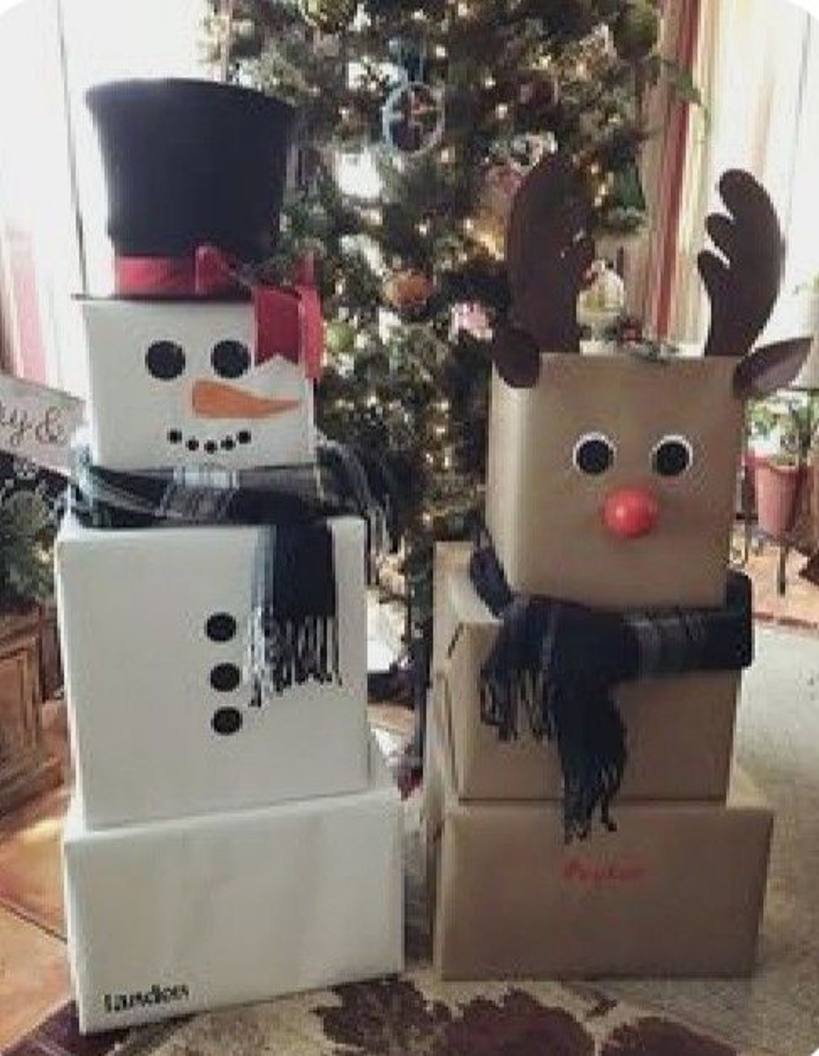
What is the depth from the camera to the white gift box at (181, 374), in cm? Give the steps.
Opposite edges: (86, 384), (313, 384)
Actual size parallel to the image plane ≈ 28.4 cm
Size in pixels = 313 - 86 = 227 px
Focal length ≈ 1020 px
Distance = focal length × actual size / size in pixels = 1020 × 28.4 / 227 = 127.6 cm
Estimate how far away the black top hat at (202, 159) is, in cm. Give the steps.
Opposite edges: (89, 113), (294, 113)
Actual size parallel to the image plane ≈ 24.8 cm
Size in pixels = 294 - 89 = 205 px
Distance = focal length × actual size / size in pixels = 1020 × 24.8 / 205 = 123.4 cm
